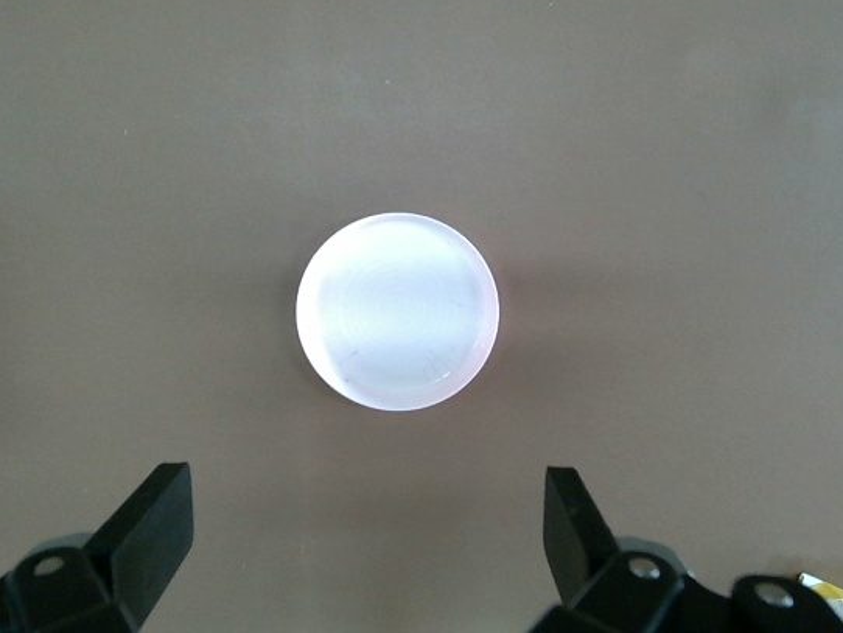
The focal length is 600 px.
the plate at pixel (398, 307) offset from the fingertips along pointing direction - 393 millimeters
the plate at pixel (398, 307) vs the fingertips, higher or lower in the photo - higher
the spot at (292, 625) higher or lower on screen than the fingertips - lower
